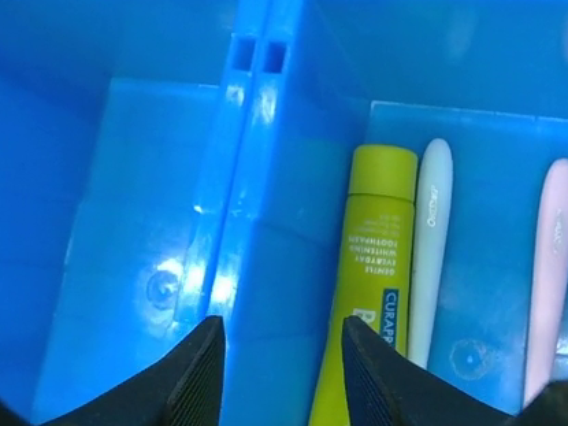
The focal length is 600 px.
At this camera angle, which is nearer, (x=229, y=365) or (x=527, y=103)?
(x=229, y=365)

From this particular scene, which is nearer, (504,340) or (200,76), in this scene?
(504,340)

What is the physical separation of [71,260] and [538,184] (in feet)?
0.792

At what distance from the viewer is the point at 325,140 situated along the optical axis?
0.228 m

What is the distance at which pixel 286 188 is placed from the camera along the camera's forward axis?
0.198m

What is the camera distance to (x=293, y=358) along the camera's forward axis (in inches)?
9.10

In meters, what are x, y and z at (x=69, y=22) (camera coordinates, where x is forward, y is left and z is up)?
(0.256, 0.094, 0.083)

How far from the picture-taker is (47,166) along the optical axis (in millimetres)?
303

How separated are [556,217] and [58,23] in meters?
0.231

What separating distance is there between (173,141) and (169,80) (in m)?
0.034

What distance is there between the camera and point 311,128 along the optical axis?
0.210 meters

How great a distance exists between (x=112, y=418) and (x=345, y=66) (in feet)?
0.607

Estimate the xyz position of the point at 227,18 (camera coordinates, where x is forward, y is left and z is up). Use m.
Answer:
(0.222, 0.021, 0.074)

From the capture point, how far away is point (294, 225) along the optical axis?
0.211 meters

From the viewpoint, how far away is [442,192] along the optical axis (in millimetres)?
261

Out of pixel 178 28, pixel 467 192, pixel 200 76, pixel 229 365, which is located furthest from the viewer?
pixel 200 76

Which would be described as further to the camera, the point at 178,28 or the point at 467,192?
the point at 467,192

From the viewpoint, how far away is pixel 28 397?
0.320m

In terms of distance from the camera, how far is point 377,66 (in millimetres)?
241

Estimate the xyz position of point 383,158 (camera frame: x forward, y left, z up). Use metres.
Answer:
(0.252, -0.043, 0.024)

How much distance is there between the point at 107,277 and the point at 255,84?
175 mm

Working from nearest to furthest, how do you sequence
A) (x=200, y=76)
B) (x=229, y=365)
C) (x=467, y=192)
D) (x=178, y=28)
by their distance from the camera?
(x=229, y=365) < (x=178, y=28) < (x=467, y=192) < (x=200, y=76)
